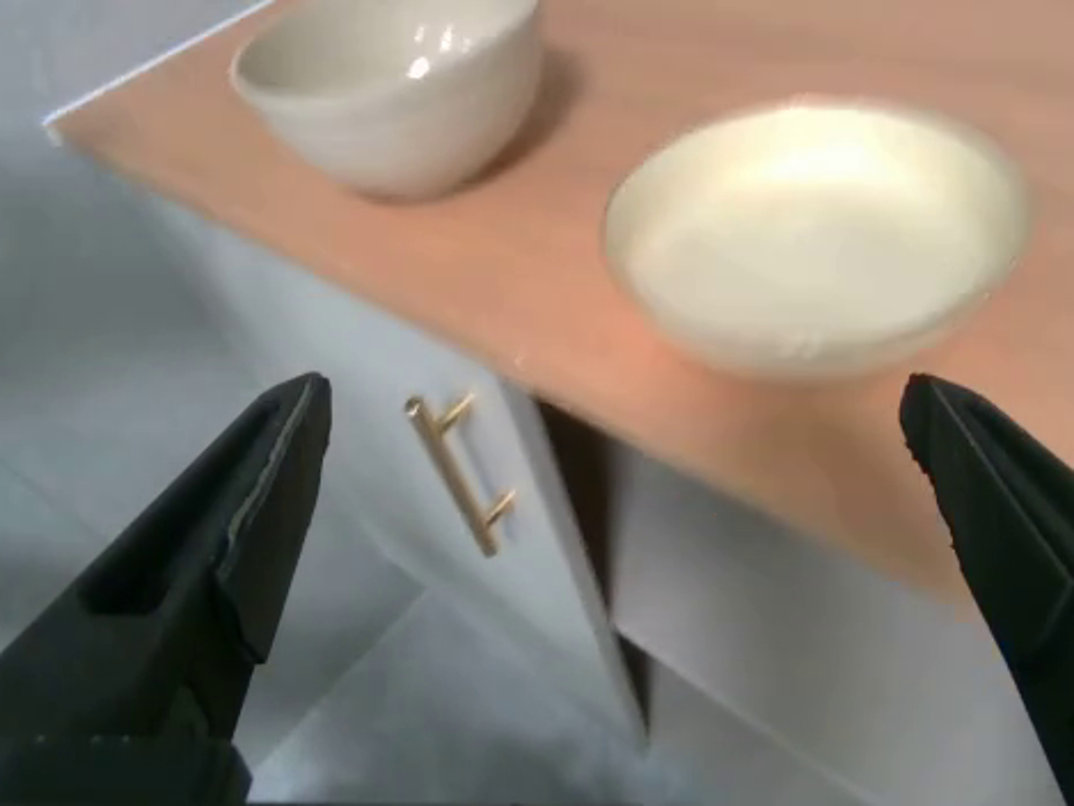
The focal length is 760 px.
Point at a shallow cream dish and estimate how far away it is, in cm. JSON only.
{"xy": [818, 232], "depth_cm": 30.6}
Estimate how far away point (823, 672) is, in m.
0.560
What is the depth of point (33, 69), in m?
0.522
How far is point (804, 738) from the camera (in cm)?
53.4
